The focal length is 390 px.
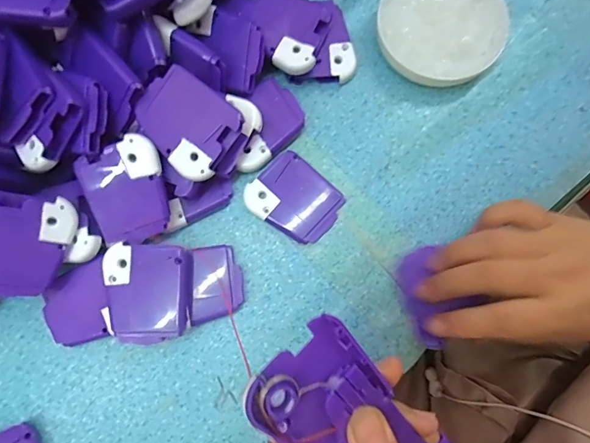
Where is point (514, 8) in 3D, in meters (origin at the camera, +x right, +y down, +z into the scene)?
(0.168, -0.162, 0.307)

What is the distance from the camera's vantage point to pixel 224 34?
267 mm

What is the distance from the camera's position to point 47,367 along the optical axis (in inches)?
10.26

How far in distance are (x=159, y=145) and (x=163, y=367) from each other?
5.74 inches

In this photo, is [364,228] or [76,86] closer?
[76,86]

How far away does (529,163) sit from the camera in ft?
0.95

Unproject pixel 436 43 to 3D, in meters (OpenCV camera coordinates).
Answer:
(0.100, -0.126, 0.281)

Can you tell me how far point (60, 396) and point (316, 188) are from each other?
0.22 metres

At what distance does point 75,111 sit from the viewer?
226 millimetres

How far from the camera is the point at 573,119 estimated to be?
29.5 centimetres

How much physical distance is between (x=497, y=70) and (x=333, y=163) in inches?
5.59

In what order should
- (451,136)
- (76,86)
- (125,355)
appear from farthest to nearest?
(451,136)
(125,355)
(76,86)

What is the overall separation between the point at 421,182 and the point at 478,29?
11.4 cm

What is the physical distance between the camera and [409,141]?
289 millimetres

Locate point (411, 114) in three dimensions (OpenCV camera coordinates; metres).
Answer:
(0.086, -0.079, 0.293)

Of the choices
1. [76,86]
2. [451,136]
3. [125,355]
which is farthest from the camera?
[451,136]

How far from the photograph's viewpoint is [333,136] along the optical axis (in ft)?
0.95

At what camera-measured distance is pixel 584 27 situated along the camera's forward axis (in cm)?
30.9

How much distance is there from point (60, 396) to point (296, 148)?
233 mm

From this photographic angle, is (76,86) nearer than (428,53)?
Yes

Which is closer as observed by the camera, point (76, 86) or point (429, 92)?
point (76, 86)

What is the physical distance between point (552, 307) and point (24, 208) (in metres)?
0.31

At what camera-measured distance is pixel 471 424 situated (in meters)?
0.32
